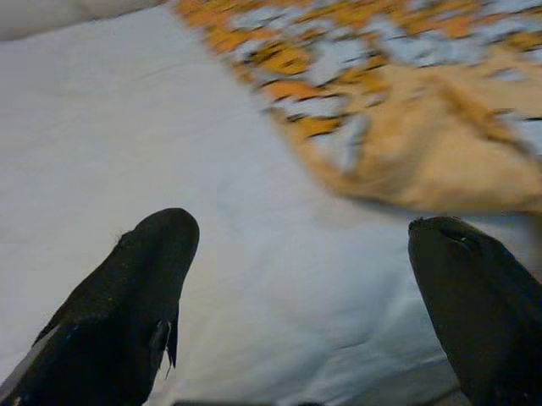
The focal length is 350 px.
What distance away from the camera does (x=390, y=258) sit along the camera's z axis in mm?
335

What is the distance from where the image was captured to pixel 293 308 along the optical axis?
312 millimetres

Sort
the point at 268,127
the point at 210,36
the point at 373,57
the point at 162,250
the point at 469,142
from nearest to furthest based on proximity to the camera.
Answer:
1. the point at 162,250
2. the point at 469,142
3. the point at 268,127
4. the point at 373,57
5. the point at 210,36

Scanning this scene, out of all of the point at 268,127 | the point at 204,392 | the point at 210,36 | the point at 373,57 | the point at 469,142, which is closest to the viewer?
the point at 204,392

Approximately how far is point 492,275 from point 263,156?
37.8cm

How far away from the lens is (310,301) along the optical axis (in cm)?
31.5

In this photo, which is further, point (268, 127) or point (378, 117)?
point (268, 127)

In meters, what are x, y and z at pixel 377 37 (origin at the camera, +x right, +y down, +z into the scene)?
(0.194, -0.323, 0.658)

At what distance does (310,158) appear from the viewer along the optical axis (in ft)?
1.316

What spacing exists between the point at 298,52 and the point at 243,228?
1.379 ft

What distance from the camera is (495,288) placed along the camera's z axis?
6.5 centimetres

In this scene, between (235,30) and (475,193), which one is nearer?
(475,193)

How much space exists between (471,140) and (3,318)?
0.491 m

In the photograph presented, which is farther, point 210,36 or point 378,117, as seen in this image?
point 210,36

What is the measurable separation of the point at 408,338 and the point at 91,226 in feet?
1.158

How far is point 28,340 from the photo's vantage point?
11.38 inches

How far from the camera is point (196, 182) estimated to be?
41.1 cm

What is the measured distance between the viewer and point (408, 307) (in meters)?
0.334

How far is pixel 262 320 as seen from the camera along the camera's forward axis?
12.06 inches

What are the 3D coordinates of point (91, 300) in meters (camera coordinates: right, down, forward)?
(-0.033, 0.017, 0.061)

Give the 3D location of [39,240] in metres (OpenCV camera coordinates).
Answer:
(-0.252, 0.037, 0.364)

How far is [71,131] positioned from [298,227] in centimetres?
40.8

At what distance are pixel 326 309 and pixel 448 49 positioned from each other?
52.3cm
